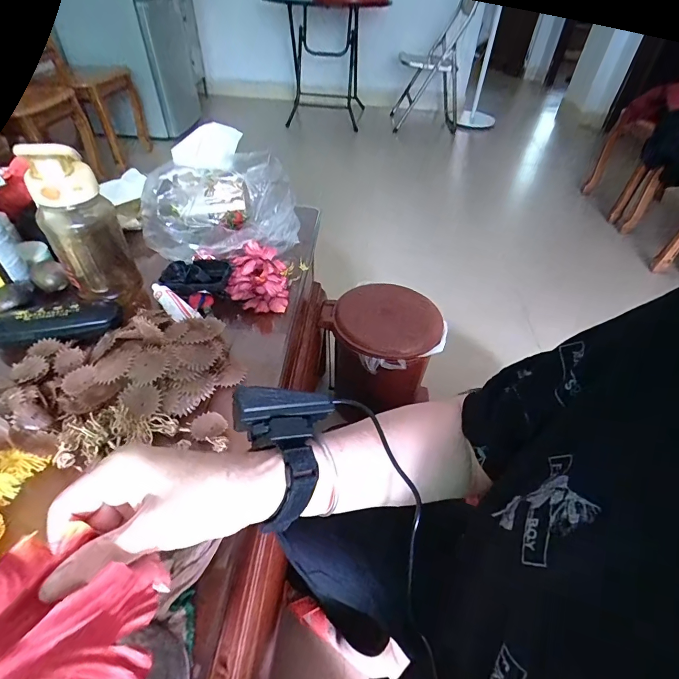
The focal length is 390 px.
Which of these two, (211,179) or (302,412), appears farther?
(211,179)

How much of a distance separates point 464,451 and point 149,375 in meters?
0.341

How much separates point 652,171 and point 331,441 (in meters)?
1.928

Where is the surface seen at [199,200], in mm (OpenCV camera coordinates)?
(-250, -248, 693)

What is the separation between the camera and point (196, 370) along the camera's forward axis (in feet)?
1.496

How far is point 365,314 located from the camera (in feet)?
2.987

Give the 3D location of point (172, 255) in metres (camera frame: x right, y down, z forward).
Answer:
(-0.270, -0.136, 0.627)

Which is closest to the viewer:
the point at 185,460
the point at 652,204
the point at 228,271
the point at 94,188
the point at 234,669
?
the point at 185,460

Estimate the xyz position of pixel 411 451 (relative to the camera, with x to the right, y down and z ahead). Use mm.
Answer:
(60, 94, 325)

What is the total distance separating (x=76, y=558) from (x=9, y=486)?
0.735ft

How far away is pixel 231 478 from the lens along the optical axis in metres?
0.238

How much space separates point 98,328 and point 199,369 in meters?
0.179

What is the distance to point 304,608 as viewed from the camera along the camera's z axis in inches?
28.17

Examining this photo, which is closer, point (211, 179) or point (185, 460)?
point (185, 460)

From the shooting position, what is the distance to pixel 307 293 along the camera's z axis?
0.948 m

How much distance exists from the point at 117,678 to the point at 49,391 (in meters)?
0.370

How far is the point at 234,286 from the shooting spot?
594 mm

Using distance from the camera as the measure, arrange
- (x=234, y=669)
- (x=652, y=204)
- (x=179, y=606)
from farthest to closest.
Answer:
(x=652, y=204) > (x=234, y=669) > (x=179, y=606)

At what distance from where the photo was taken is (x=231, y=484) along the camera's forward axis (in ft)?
0.782

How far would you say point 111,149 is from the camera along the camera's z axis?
2135 mm

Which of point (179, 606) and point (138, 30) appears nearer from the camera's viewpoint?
point (179, 606)

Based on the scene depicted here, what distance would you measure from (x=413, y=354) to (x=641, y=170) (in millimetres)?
1501

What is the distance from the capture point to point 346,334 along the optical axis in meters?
0.872
